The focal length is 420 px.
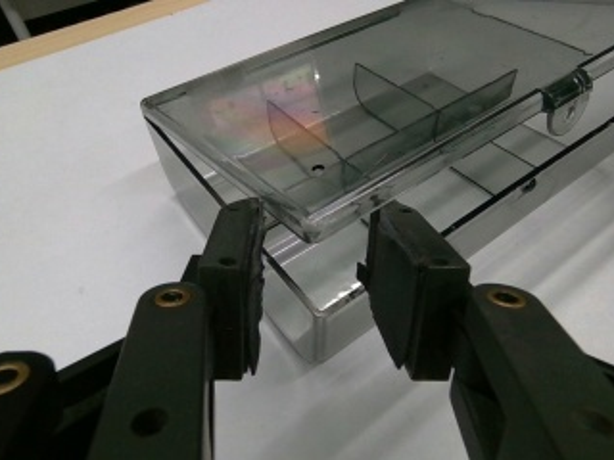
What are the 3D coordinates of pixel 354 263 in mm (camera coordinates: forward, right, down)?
(176, 19, 14)

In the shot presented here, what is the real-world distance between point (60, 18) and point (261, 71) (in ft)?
6.176

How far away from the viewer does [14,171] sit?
0.719 ft

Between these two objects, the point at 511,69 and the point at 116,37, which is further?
the point at 116,37

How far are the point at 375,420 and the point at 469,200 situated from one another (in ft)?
0.370

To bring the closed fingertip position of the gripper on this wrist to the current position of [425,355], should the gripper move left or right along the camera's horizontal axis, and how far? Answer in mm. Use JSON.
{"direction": "right", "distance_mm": 18}

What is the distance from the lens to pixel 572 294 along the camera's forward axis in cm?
16.7

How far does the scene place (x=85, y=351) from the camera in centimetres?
15.2

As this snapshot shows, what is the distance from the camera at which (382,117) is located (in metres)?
0.230

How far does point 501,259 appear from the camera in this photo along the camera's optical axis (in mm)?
178

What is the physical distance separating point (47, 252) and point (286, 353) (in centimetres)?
12.0

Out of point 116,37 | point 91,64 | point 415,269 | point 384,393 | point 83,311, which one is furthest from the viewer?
point 116,37

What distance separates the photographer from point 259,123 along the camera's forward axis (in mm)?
209

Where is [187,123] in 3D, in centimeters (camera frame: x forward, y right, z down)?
(17.9, -5.2, -4.6)

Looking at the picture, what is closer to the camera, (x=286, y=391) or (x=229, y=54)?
(x=286, y=391)

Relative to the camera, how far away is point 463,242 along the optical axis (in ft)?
0.454

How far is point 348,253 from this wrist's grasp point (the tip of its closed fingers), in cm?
6.7

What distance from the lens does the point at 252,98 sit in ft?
0.657

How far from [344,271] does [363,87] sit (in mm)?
117

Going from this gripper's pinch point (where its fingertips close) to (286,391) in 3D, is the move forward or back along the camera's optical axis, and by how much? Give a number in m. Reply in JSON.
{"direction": "forward", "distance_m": 0.028}

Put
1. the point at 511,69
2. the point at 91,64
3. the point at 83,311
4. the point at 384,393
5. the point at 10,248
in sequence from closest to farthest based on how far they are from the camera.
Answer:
the point at 384,393
the point at 83,311
the point at 10,248
the point at 511,69
the point at 91,64

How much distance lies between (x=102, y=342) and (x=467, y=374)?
13.6 centimetres

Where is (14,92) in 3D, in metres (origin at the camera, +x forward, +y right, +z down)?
(0.273, -0.200, -0.094)

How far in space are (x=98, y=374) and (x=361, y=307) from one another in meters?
0.067

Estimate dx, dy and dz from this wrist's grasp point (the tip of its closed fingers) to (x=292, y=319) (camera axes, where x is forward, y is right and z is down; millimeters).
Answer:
(13, -8, 20)

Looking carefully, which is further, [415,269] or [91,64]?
[91,64]

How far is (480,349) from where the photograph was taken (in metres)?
0.065
